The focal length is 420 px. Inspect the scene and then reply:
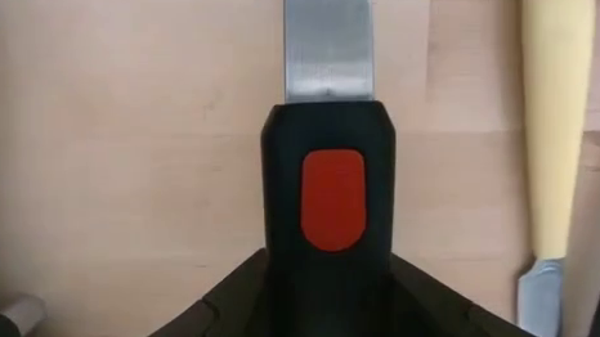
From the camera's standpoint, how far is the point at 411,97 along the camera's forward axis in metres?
0.150

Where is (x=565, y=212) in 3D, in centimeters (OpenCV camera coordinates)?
(9.8, 1.6, 15.3)

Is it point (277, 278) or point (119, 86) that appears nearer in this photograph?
point (277, 278)

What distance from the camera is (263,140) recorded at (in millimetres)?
84

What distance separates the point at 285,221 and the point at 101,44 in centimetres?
10.0

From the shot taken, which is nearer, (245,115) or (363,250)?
(363,250)

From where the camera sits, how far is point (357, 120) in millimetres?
81

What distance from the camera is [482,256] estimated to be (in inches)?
6.35

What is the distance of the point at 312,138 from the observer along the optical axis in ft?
0.265

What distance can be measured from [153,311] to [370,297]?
10.4 cm

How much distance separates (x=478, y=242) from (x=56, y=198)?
15.8 centimetres

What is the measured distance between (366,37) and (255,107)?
6.6 cm

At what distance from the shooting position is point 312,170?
0.081m

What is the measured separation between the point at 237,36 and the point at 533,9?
0.321 ft

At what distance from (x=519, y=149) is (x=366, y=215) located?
10.0 centimetres

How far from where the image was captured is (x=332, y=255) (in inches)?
3.31

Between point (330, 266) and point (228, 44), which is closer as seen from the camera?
point (330, 266)

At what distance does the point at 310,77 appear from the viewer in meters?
0.087

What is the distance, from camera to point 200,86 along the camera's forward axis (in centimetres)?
14.5

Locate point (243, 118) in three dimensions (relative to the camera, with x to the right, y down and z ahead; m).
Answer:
(-0.020, -0.017, 0.148)

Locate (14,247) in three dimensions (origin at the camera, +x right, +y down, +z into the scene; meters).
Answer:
(-0.105, 0.029, 0.149)
